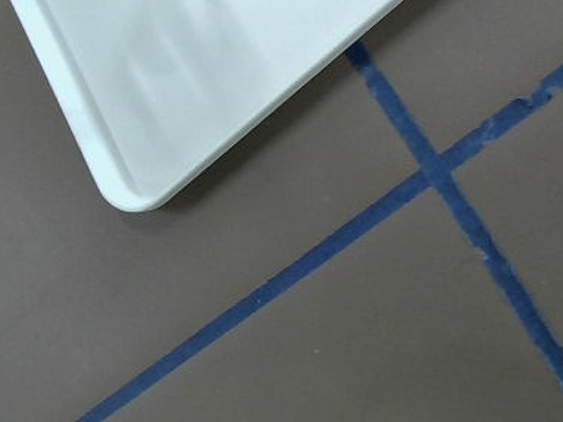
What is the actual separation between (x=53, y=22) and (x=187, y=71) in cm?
11.5

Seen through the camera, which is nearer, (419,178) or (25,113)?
(419,178)

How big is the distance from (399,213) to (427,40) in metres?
0.083

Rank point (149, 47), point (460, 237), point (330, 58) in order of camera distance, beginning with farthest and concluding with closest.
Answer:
1. point (149, 47)
2. point (330, 58)
3. point (460, 237)

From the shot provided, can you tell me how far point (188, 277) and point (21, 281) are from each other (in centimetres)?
13.5

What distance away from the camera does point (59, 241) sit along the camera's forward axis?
434 mm

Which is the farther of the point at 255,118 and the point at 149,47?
the point at 149,47

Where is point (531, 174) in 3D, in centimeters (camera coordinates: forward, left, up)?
(29.5, -10.9, 1.6)

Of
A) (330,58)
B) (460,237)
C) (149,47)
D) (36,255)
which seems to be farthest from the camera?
(36,255)

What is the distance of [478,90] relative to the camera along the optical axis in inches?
12.18

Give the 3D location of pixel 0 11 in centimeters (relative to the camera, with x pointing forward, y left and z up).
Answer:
(47.8, 19.1, 13.6)

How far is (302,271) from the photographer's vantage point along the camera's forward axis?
0.347 metres

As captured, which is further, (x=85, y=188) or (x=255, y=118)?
(x=85, y=188)

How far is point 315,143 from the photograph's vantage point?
13.75 inches

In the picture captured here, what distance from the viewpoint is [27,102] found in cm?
45.8

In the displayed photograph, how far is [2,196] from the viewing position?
0.463 metres

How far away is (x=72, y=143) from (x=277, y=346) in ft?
0.624

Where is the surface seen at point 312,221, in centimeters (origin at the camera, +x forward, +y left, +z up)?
(34.6, -1.6, -0.5)

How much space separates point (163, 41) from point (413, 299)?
209 millimetres

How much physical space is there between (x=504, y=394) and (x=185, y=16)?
0.871ft

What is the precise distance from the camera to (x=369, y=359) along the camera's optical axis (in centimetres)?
32.5

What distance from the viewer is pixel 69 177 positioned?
0.434 meters

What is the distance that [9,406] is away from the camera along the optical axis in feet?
1.458
